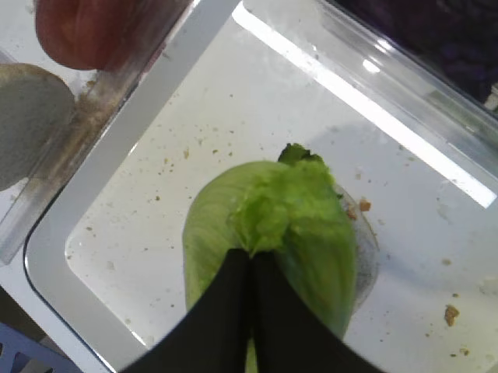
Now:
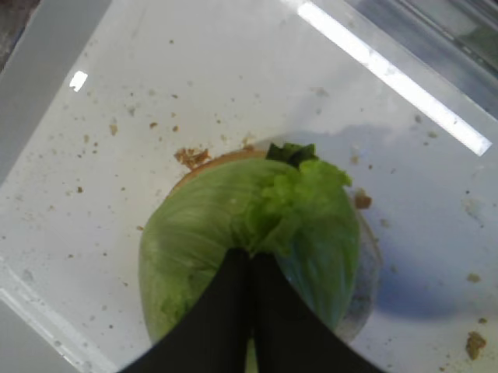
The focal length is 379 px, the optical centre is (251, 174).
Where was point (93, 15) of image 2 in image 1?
[179, 77]
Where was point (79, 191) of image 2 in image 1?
[157, 199]
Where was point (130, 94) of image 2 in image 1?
[199, 130]
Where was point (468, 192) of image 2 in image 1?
[438, 199]
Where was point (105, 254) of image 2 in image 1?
[172, 247]
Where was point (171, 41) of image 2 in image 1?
[231, 95]
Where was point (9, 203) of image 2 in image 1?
[102, 209]
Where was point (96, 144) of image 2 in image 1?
[172, 165]
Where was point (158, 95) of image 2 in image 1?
[219, 131]
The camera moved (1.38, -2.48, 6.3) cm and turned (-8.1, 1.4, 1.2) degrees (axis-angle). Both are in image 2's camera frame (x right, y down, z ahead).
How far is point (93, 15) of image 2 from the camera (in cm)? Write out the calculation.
Same point in image 1: (179, 77)
Lens distortion: small
Corrected for the turn = (179, 77) rotated by (8.1, -1.4, -1.2) degrees = (163, 18)
Disparity in x = 163 - 93 = 70 px
Pixels from centre = 163 - 251 = -88 px
Depth = (focal length · move right - pixels from centre · move ahead) / disparity = (379 · 1.38 - (-88) · 6.3) / 70 = (523.02 - (-554.4)) / 70 = 1077.42 / 70 = 15.4 cm
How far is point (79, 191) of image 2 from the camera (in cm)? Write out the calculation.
Same point in image 1: (157, 199)
Lens distortion: small
Corrected for the turn = (157, 199) rotated by (8.1, -1.4, -1.2) degrees = (147, 147)
Disparity in x = 147 - 79 = 68 px
Pixels from centre = 147 - 251 = -104 px
Depth = (focal length · move right - pixels from centre · move ahead) / disparity = (379 · 1.38 - (-104) · 6.3) / 68 = (523.02 - (-655.2)) / 68 = 1178.22 / 68 = 17.3 cm
